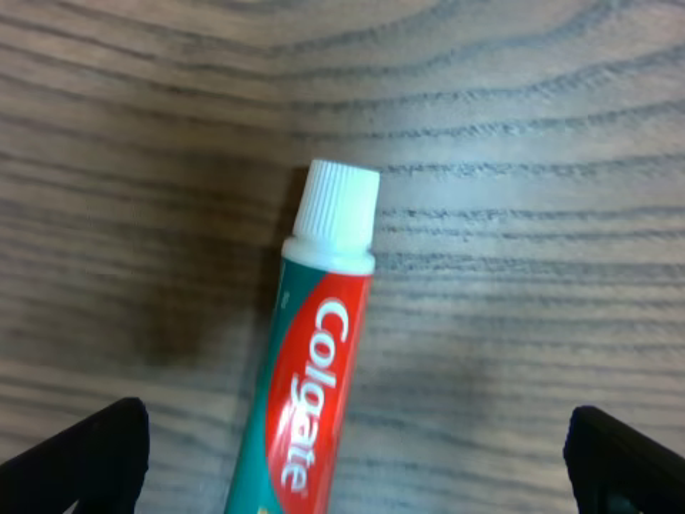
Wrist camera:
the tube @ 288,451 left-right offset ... left: 1.5 centimetres
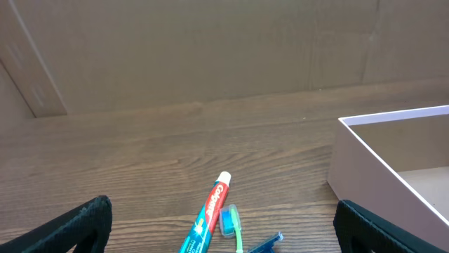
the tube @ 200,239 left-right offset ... left: 2.7 centimetres
